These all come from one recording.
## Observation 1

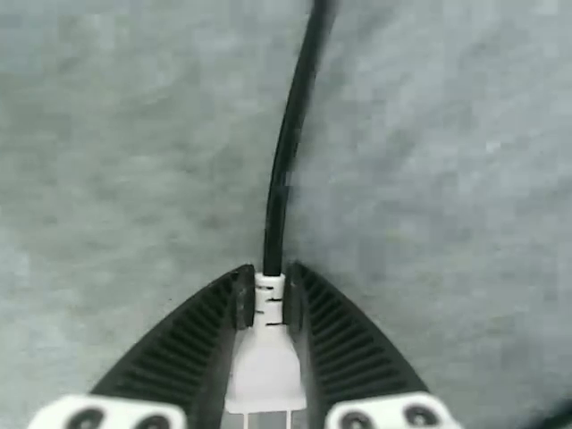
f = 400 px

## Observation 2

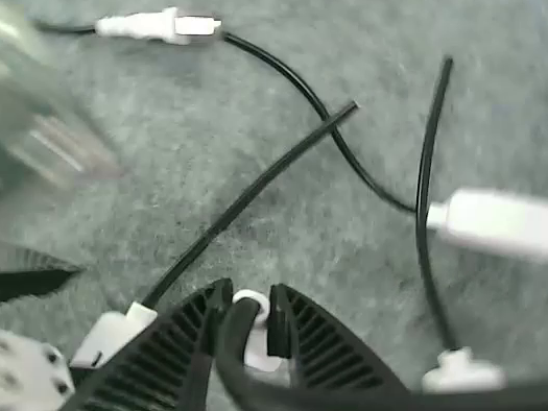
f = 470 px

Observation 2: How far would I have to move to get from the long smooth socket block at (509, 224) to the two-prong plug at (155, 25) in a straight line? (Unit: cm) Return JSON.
{"answer_cm": 17.3}
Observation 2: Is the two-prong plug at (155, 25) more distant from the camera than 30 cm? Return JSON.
{"answer": false}
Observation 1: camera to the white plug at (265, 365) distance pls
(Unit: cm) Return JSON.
{"answer_cm": 12.1}
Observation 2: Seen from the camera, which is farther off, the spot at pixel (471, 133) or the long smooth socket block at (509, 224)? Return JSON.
{"answer": "spot at pixel (471, 133)"}
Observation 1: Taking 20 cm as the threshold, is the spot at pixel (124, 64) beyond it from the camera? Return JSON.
{"answer": false}
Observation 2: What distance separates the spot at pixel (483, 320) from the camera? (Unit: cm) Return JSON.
{"answer_cm": 21.9}
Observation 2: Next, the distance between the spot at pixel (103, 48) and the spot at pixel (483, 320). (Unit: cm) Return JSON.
{"answer_cm": 22.2}
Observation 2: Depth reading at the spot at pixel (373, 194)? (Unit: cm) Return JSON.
{"answer_cm": 22.5}
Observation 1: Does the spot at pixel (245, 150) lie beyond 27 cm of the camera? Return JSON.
{"answer": false}
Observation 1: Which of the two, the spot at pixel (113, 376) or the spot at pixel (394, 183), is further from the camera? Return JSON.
{"answer": "spot at pixel (394, 183)"}
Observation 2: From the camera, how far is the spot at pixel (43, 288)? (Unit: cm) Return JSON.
{"answer_cm": 18.7}
